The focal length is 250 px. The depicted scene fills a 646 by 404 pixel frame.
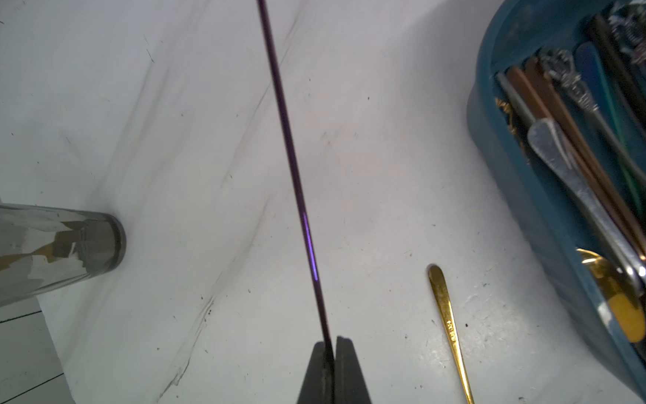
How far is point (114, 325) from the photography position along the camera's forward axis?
0.258m

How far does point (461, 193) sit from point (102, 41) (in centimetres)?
37.4

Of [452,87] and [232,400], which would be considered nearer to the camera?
[452,87]

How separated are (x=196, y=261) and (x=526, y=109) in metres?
0.289

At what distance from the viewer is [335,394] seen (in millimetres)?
61

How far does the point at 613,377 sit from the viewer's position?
15.7cm

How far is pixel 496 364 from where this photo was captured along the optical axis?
0.174m

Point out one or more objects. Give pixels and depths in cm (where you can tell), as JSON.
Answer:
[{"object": "purple spoon", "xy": [293, 160]}, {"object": "grey cup", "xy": [39, 248], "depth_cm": 19.3}, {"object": "storage box", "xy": [494, 148]}]

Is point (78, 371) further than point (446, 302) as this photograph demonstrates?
Yes

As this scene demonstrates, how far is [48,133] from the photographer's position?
0.285 meters

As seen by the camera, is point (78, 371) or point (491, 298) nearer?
point (491, 298)

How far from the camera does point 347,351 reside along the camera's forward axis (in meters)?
0.075

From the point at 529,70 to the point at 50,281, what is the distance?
38.6 cm

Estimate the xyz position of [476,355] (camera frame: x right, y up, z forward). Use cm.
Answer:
(11.3, -10.7, 17.8)

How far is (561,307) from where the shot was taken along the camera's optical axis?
0.166 m

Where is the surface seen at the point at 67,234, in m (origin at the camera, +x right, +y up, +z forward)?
(-0.212, -0.025, 0.212)

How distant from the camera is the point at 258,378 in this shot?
220mm

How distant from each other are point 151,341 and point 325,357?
25.7cm
